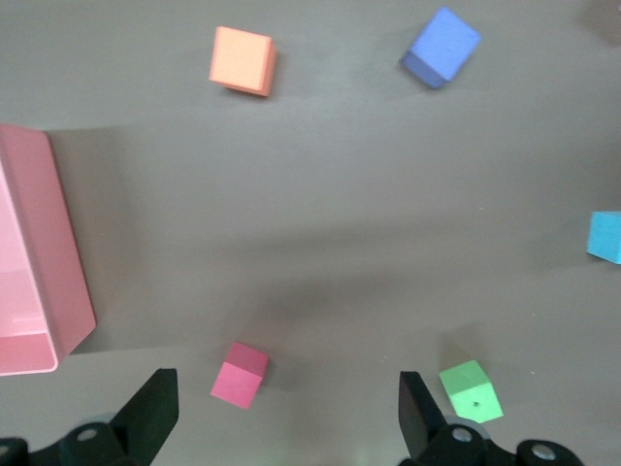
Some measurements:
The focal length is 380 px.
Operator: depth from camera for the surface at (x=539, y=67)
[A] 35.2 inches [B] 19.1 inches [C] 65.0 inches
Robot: B
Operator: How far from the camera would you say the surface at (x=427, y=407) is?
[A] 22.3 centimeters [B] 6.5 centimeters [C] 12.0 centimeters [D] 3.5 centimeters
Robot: C
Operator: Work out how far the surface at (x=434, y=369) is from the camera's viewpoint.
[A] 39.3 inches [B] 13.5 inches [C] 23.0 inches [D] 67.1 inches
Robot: C
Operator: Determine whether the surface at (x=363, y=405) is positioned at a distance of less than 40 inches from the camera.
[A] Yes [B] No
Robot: A
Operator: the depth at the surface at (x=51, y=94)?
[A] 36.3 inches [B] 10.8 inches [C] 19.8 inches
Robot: C
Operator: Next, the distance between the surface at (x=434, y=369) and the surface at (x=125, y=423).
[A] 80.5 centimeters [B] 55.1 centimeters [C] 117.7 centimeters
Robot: B
